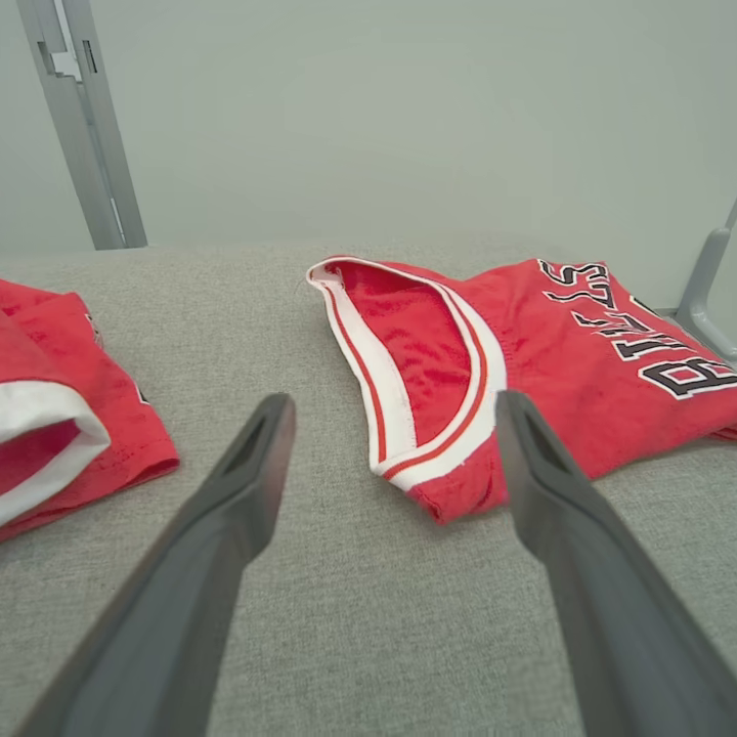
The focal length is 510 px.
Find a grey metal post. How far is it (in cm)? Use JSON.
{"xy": [80, 122], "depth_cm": 62.5}
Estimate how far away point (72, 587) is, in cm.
18.2
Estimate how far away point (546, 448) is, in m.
0.089
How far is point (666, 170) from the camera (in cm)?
79.2
